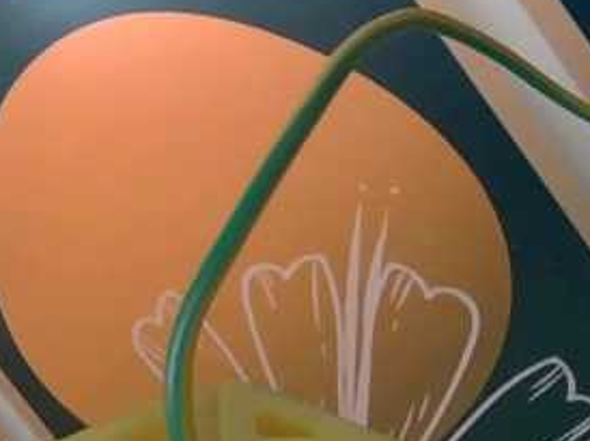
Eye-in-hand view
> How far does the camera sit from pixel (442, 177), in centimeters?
roughly 35.7 centimeters
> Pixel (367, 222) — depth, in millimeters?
roughly 375 millimeters
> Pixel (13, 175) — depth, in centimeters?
roughly 41.5 centimeters
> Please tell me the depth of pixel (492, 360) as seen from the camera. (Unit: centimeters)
roughly 39.0 centimeters
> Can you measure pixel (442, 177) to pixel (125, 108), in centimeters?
roughly 14.3 centimeters
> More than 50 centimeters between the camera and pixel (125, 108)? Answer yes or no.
no
